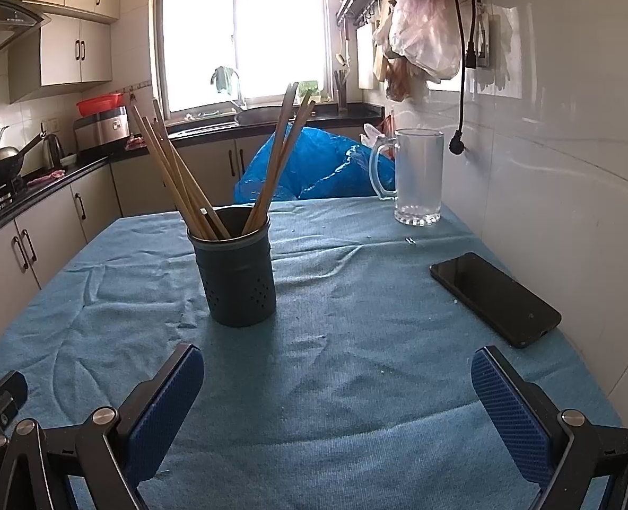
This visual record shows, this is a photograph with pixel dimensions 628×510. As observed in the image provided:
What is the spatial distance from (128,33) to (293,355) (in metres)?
2.370

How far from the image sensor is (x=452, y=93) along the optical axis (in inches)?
27.05

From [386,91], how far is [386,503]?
1162 millimetres

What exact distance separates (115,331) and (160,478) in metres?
0.200

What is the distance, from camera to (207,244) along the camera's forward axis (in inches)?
10.85

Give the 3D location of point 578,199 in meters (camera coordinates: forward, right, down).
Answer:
(0.340, 0.369, -0.078)

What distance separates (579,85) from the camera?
286 millimetres

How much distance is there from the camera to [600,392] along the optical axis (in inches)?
7.23

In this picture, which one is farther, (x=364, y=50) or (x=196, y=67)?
(x=196, y=67)

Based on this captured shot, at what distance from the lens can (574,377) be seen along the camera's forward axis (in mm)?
208

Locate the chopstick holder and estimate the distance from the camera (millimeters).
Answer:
(236, 273), 294 millimeters

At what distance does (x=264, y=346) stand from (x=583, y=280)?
43.1cm

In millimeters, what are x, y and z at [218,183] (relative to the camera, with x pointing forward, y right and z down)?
(1546, -479, -352)

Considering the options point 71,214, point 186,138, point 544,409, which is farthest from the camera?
point 186,138

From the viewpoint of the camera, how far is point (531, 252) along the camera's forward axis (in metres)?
0.474

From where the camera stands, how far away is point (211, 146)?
4.790 ft

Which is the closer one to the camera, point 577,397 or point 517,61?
point 577,397

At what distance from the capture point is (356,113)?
1580 millimetres
